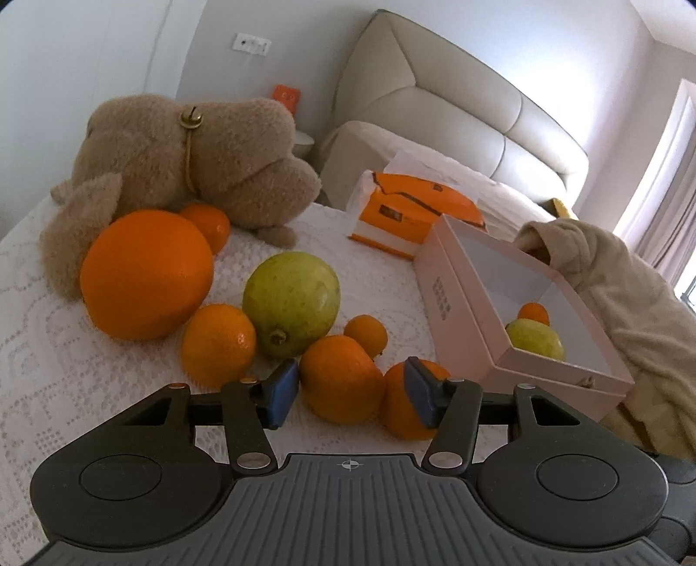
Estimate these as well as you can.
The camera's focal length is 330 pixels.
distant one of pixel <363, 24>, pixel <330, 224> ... Pixel <363, 24>.
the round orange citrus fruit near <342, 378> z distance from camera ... 15.3 cm.
